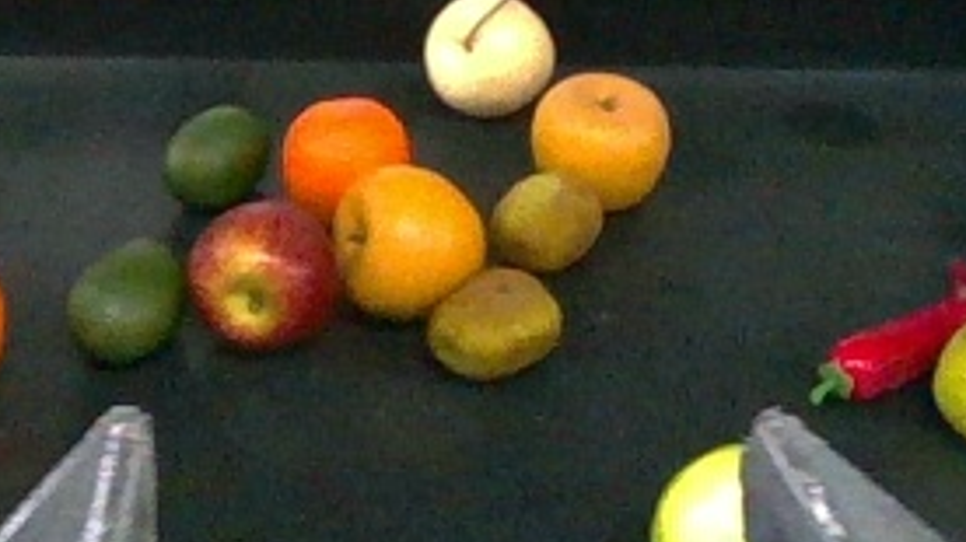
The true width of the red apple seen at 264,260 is 7.8 cm.
